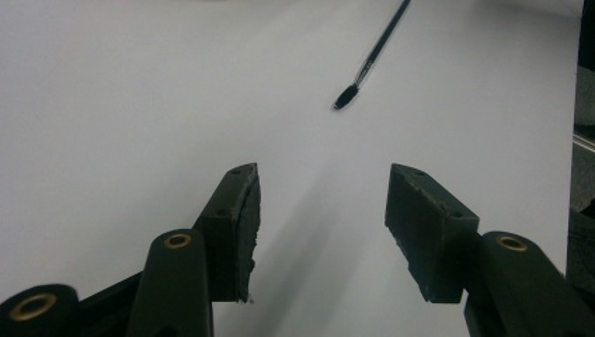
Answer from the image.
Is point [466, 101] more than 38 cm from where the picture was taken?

nope

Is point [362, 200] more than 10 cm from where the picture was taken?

yep

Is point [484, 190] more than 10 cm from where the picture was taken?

yep

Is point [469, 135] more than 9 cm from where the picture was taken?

yep

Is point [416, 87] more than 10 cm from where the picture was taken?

yep

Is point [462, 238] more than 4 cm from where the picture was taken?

yep

